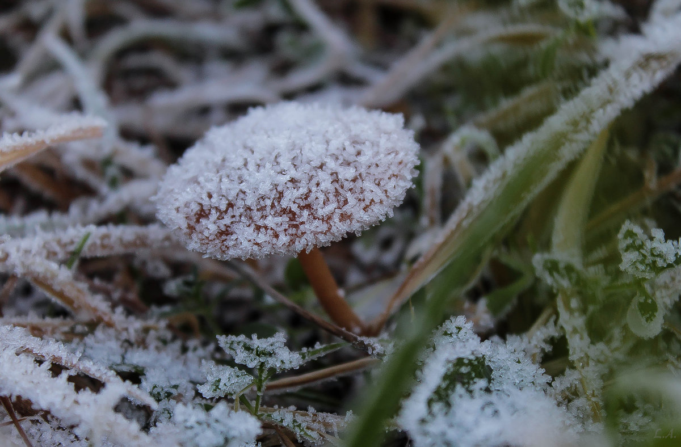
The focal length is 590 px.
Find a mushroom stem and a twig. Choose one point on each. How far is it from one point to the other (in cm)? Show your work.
Mushroom stem: pixel (329, 291), depth ~ 5.9 cm
Twig: pixel (323, 374), depth ~ 5.8 cm
Offset in the image plane ~ 0.8 cm
Depth offset = 5.9 - 5.8 = 0.1 cm
Straight-line distance = sqrt(offset in the image plane**2 + depth offset**2) = sqrt(0.8**2 + 0.1**2) = 0.8 cm
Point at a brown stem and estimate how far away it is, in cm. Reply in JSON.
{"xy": [299, 310], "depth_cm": 6.1}
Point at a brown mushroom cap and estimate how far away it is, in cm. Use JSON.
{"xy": [288, 180], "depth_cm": 4.8}
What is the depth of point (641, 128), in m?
0.073
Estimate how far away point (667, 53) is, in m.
0.059
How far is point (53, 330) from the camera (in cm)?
5.7
